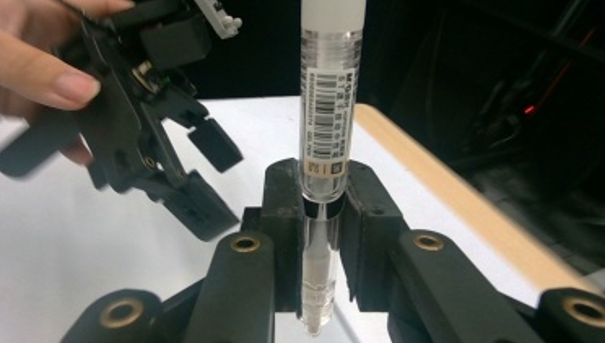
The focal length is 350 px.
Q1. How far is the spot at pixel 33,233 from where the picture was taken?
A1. approx. 10.7 inches

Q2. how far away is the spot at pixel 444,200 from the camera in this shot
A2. approx. 17.9 inches

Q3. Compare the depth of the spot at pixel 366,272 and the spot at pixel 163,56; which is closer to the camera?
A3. the spot at pixel 366,272

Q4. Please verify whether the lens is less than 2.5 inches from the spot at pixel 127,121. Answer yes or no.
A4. no

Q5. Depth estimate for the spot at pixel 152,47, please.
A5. approx. 7.4 inches

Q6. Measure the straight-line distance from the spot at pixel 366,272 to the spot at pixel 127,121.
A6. approx. 4.8 inches

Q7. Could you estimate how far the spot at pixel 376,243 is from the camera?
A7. approx. 3.1 inches

